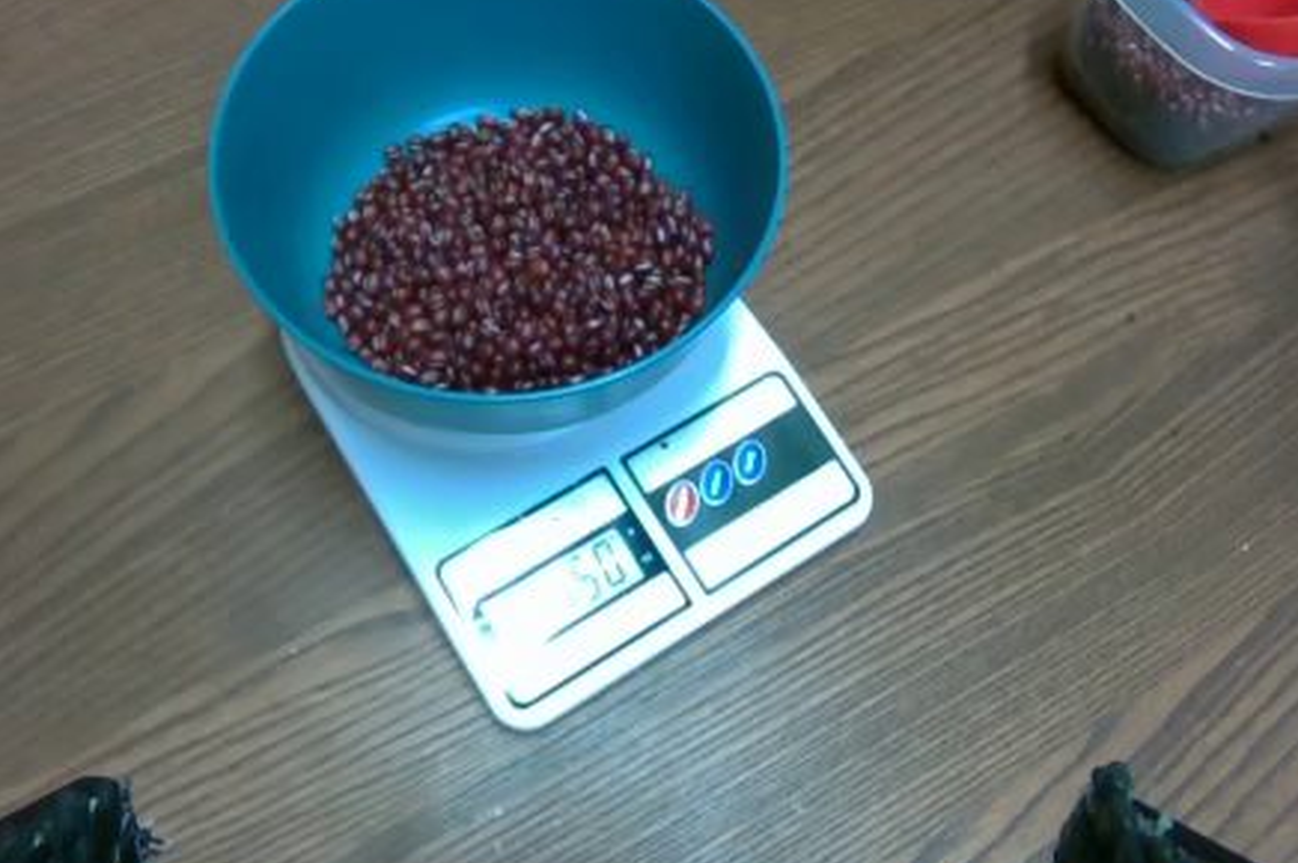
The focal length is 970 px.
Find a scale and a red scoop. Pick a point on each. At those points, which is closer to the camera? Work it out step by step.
Scale: at (593, 534), depth ≈ 32.8 cm
Red scoop: at (1296, 10), depth ≈ 40.1 cm
Depths: 32.8 < 40.1
Closer to the camera: scale
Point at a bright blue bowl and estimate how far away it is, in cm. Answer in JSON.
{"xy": [427, 40], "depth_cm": 33.1}
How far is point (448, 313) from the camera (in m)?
0.313
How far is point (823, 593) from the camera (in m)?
0.344
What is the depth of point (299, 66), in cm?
30.3
